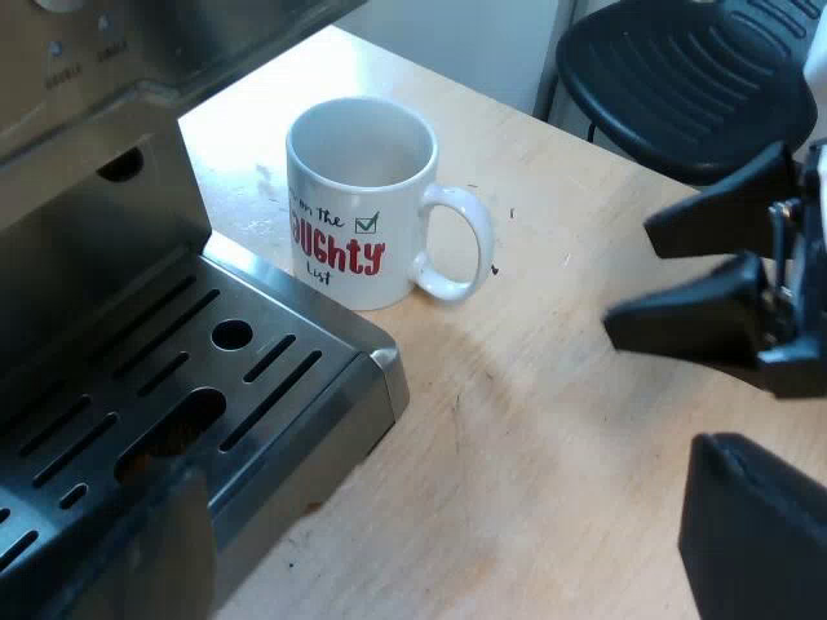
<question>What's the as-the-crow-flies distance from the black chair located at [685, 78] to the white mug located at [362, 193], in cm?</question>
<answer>Roughly 79.1 cm in a straight line.</answer>
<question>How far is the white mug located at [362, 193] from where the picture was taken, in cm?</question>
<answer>Close to 38.9 cm.</answer>
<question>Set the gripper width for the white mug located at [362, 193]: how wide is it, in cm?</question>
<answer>10.2 cm wide.</answer>
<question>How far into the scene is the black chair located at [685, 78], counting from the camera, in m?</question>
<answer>It's roughly 1.035 m from the lens.</answer>
